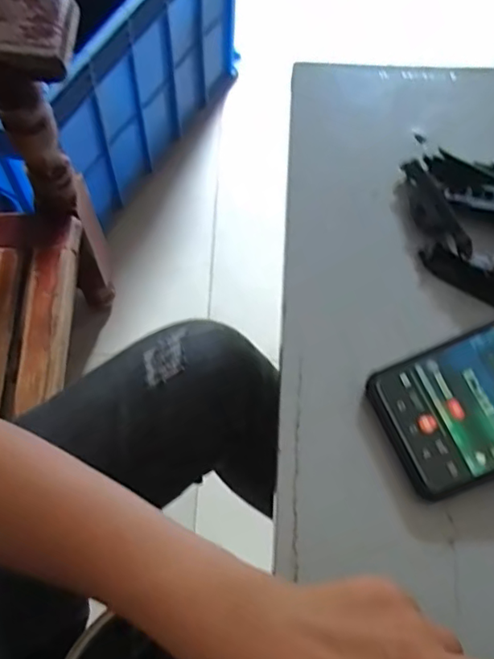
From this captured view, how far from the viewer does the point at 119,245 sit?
108.0 cm

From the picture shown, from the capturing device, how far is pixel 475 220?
15.35 inches

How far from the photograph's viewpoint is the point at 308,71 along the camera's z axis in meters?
0.469

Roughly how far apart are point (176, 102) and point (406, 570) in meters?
0.995

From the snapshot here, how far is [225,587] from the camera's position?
9.00 inches

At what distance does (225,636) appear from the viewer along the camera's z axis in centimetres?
22.1

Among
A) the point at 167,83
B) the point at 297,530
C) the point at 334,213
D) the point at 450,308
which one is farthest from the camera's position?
the point at 167,83

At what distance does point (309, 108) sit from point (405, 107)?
0.068 m

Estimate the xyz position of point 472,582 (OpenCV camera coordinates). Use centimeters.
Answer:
(12.1, 13.8, 29.9)

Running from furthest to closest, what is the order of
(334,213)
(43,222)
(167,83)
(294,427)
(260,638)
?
(167,83)
(43,222)
(334,213)
(294,427)
(260,638)

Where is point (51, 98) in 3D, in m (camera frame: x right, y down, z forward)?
(-0.265, -0.301, 0.798)

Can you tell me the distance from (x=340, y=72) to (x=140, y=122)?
642mm

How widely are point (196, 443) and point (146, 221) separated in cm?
73.4

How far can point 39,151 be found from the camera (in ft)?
2.089

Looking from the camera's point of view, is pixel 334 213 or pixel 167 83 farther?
pixel 167 83

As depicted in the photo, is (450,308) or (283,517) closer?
(283,517)

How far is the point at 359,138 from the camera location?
0.440 m

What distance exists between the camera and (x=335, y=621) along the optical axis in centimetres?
23.0

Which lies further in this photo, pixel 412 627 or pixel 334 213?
pixel 334 213

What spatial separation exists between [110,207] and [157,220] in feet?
0.297

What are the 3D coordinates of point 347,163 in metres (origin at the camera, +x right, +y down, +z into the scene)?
(0.068, -0.112, 0.432)

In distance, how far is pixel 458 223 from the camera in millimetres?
390

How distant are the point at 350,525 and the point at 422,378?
9.4 cm
